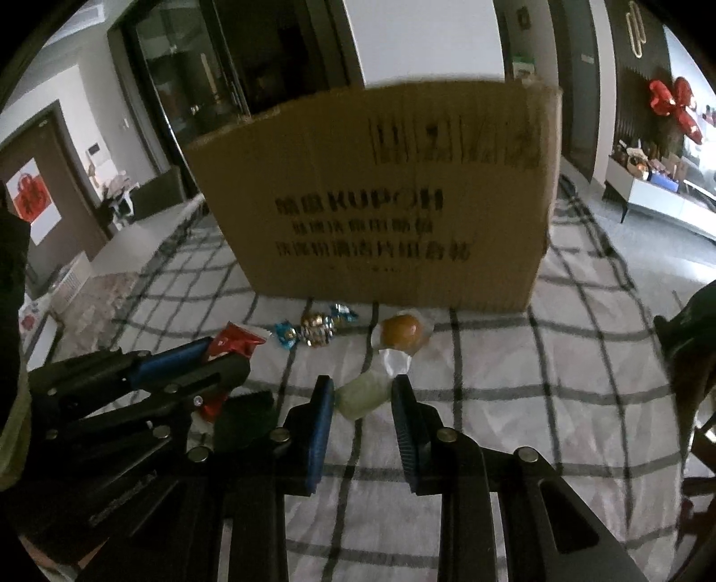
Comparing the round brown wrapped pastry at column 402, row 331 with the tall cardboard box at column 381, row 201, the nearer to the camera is the tall cardboard box.
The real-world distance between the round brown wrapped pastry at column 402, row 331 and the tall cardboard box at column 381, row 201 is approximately 0.083 m.
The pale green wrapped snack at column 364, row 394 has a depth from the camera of 0.122 m.
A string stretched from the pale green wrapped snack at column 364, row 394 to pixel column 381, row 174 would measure 0.107 m.
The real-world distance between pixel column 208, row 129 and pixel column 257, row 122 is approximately 1.727 m.
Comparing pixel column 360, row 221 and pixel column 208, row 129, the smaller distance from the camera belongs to pixel column 360, row 221.
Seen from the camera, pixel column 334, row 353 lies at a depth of 0.192 m.
